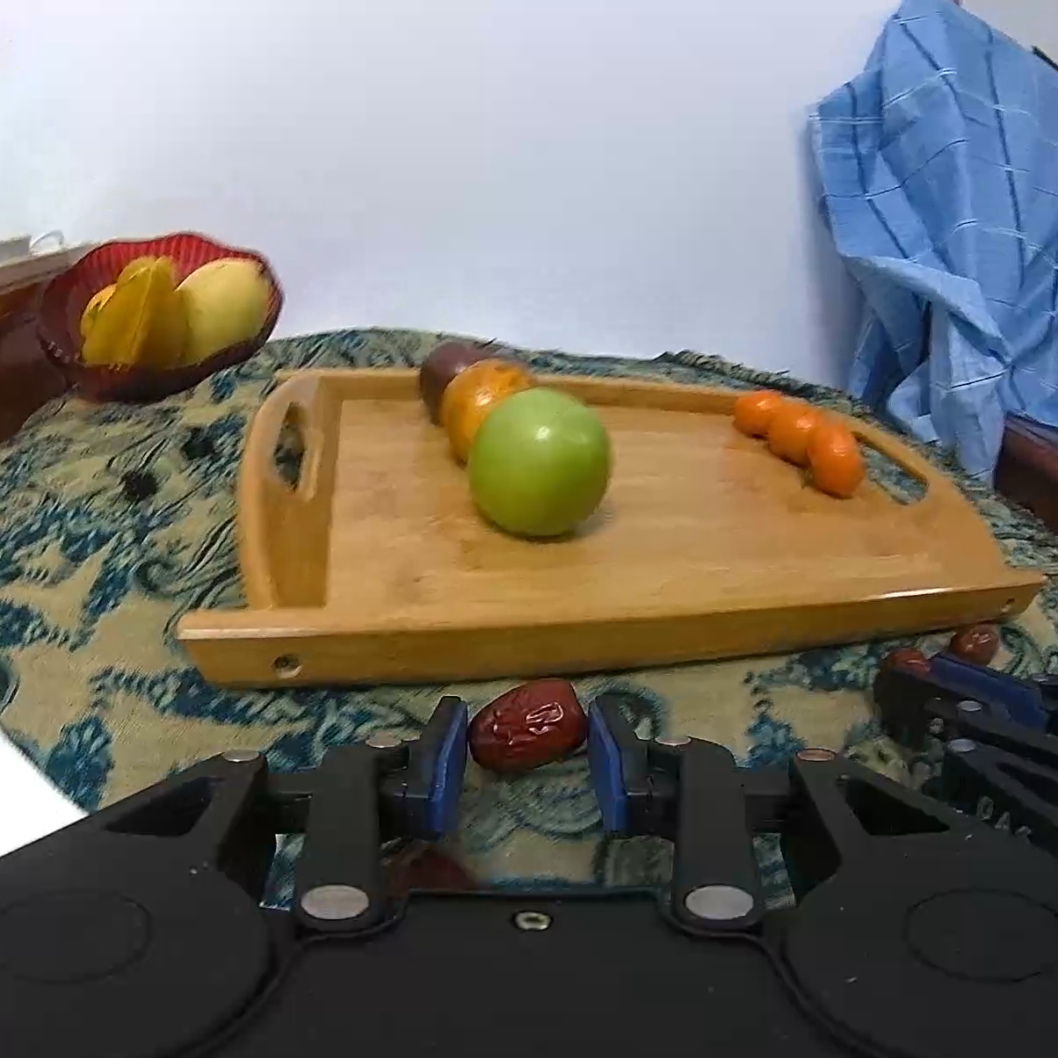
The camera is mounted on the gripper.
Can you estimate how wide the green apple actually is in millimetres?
55 mm

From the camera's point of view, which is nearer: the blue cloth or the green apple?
the green apple

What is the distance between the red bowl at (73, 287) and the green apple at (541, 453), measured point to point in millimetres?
488 mm

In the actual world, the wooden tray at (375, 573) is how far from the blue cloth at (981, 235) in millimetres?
856 mm

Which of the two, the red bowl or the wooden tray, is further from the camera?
the red bowl

